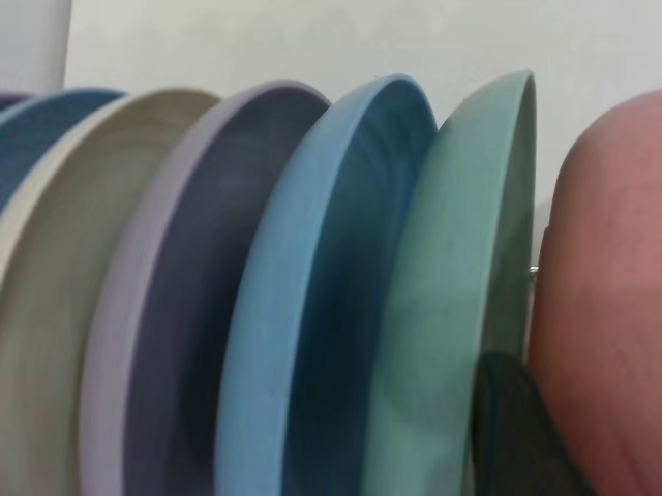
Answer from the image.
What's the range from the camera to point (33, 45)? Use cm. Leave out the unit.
41.1
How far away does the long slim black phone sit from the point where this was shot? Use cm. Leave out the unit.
not found
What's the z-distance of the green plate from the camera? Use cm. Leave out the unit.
13.3
